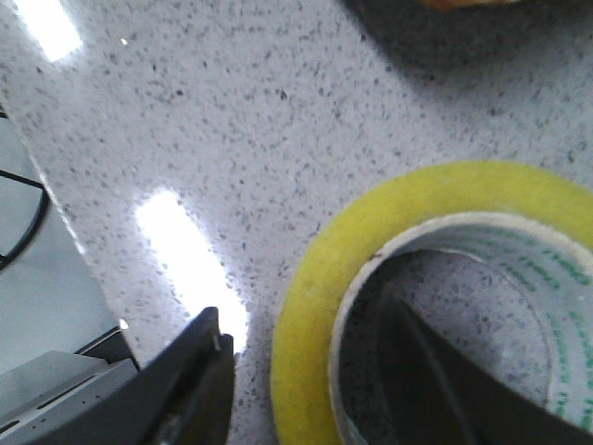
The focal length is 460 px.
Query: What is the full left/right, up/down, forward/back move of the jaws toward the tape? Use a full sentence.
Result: In gripper coordinates, the offset from the fingertips to the tape is 1.9 inches to the right, 1.1 inches up and 0.7 inches forward.
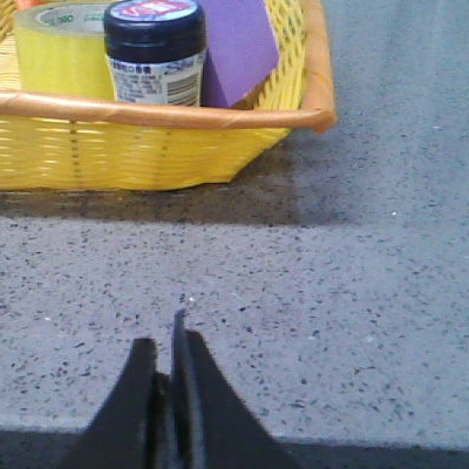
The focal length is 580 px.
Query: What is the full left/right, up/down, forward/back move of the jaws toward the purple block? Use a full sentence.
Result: In gripper coordinates, the offset from the fingertips to the purple block is 1.7 inches to the right, 1.8 inches up and 9.4 inches forward.
